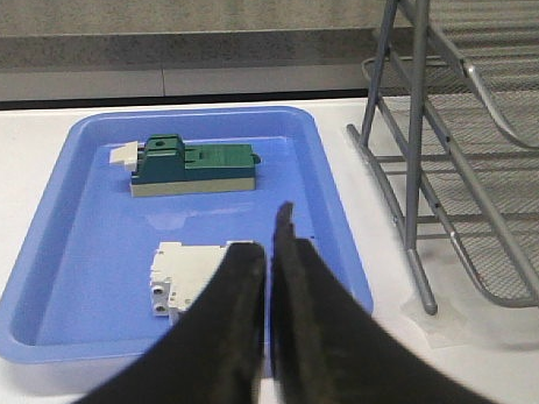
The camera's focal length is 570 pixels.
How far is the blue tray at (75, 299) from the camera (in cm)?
46.9
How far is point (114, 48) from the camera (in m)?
0.67
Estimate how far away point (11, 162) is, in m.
0.61
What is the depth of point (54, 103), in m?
0.71
